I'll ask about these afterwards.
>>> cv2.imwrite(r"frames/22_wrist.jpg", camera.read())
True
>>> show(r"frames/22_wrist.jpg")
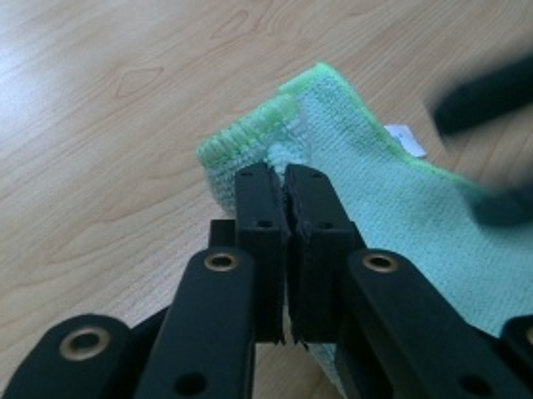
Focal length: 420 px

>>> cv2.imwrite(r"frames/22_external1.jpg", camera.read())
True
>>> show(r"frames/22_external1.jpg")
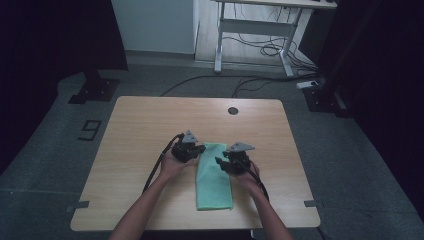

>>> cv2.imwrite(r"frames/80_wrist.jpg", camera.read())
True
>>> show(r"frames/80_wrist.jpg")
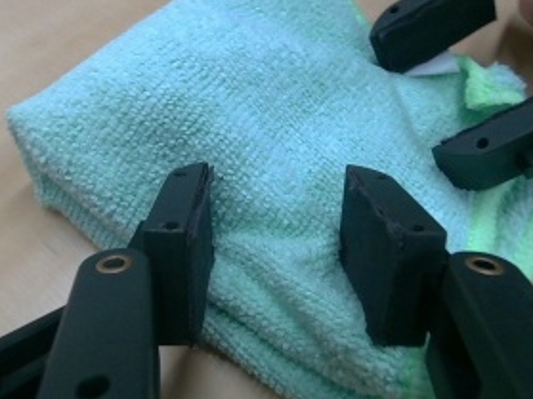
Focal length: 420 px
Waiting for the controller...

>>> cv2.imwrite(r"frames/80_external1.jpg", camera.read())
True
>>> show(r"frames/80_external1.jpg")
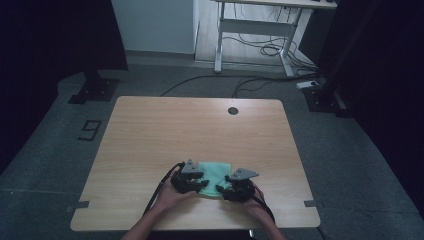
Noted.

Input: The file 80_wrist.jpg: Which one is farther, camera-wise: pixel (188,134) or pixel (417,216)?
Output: pixel (188,134)
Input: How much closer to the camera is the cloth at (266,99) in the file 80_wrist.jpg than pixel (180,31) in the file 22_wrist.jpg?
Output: 13.3 centimetres
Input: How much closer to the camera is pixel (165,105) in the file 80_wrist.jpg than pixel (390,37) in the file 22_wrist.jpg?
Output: 15.8 centimetres
